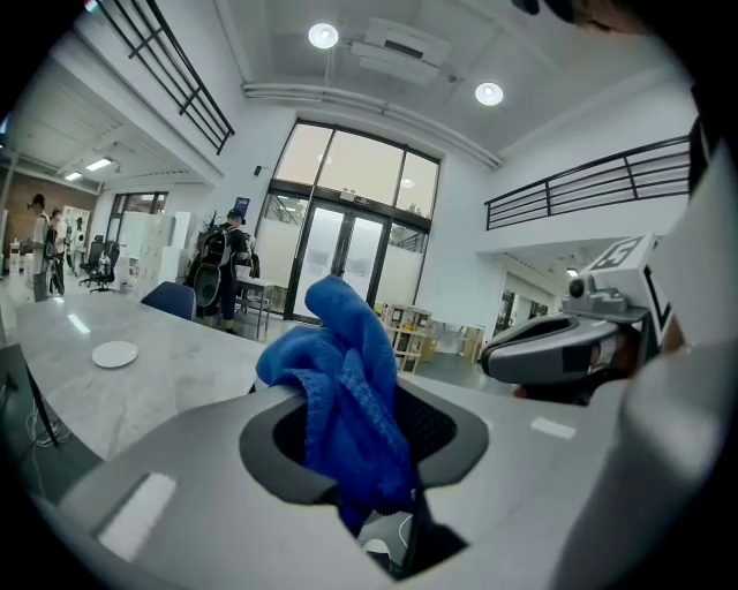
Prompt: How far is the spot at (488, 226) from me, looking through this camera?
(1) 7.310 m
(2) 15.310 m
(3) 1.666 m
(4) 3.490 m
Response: 4

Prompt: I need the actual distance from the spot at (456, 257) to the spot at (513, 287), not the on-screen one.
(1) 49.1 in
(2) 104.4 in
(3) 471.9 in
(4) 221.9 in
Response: 2

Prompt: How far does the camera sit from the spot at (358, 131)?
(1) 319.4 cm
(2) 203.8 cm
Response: 1

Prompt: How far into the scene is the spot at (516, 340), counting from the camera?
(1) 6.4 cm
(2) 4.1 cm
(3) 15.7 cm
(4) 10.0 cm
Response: 4

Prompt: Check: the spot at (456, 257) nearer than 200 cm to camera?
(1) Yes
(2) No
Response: 2

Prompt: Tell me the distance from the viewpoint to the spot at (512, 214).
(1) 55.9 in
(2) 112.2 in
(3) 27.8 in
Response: 2

